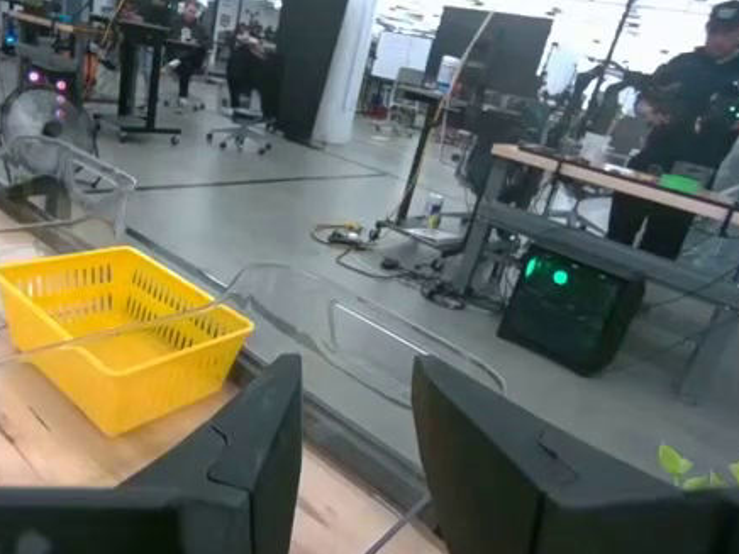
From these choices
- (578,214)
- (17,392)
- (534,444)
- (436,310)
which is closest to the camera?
(534,444)

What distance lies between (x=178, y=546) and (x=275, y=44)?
5.67 m

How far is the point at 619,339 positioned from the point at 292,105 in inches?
159.31

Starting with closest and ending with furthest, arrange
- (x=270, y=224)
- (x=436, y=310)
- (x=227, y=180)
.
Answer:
1. (x=436, y=310)
2. (x=270, y=224)
3. (x=227, y=180)

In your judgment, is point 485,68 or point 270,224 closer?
point 485,68

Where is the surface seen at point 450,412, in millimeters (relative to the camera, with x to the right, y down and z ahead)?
(12, 21, 86)

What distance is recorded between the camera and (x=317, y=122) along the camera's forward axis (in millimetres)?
5813

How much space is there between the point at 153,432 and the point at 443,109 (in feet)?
9.71

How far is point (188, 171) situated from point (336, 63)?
88.33 inches

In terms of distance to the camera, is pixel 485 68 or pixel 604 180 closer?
pixel 604 180

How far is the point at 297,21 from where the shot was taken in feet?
17.03

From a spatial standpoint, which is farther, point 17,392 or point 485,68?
point 485,68

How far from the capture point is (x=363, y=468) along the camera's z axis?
339 millimetres

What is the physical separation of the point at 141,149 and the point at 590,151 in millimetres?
3441

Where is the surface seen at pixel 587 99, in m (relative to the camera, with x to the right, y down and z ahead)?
(1.044, -0.863, 2.802)

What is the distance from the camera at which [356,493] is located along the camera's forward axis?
325 mm

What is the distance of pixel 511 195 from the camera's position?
9.075 ft

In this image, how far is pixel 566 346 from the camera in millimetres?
2579

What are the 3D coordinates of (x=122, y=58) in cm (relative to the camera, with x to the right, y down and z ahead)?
(-210.8, -187.4, 449.8)

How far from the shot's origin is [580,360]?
255.1 centimetres

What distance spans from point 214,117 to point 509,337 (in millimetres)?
3986

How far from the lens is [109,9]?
165.10 inches

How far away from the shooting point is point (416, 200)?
406.7 cm
